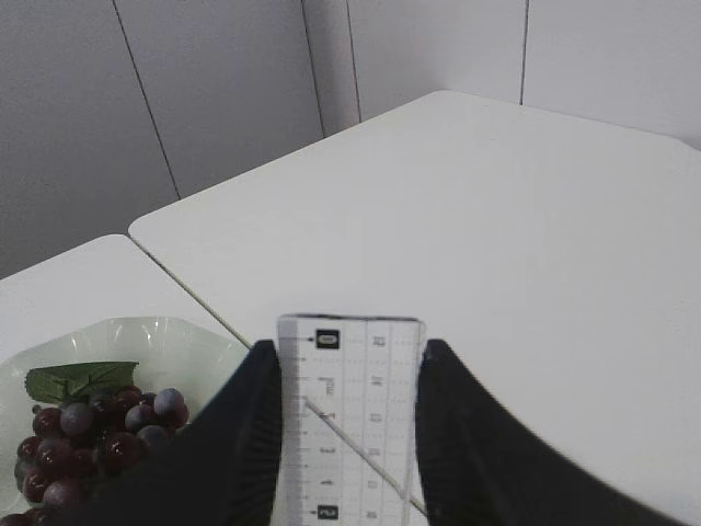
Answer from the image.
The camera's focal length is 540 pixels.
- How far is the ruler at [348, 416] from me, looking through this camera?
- 11.9 cm
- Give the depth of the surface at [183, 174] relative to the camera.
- 115.9 cm
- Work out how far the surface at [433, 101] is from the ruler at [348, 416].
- 90.1 cm
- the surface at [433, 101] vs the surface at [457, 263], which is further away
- the surface at [433, 101]
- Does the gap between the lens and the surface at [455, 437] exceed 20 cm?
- no
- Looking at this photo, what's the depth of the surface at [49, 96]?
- 93.9 cm
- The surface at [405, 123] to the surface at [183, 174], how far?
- 52.9 cm
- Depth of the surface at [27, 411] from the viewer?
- 39.8 cm
